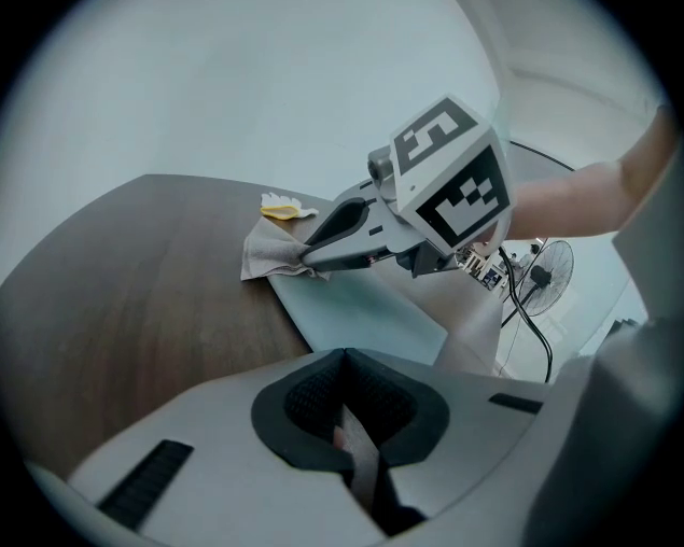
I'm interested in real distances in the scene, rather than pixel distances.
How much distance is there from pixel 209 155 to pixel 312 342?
2.222ft

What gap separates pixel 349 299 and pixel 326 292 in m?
0.026

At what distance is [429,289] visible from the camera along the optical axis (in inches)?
12.03

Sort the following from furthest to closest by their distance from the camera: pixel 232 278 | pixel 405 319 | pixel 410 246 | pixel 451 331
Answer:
1. pixel 451 331
2. pixel 405 319
3. pixel 232 278
4. pixel 410 246

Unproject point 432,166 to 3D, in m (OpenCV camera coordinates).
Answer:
(0.047, -0.055, 0.068)

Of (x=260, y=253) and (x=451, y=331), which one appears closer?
(x=260, y=253)

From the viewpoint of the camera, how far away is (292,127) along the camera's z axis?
472mm

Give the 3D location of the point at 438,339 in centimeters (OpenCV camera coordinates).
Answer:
(12.0, 8.3, 17.7)

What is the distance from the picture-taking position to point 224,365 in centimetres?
8.9

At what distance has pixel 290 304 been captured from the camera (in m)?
0.146

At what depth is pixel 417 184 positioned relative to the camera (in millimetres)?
75

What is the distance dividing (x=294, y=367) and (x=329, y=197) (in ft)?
2.527

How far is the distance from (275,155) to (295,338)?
2.165ft

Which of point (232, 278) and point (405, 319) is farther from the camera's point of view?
point (405, 319)

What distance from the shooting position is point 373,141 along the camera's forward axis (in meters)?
0.656

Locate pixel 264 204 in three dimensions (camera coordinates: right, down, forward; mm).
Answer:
(-190, -169, 359)

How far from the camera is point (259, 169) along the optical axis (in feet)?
1.672

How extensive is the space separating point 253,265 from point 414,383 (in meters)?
0.167

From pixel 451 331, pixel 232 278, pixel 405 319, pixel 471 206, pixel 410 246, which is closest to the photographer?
pixel 471 206

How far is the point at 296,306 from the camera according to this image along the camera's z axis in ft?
0.481

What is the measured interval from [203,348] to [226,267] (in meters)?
0.098

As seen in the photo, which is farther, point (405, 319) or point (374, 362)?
point (405, 319)

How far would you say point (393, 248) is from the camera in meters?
0.115
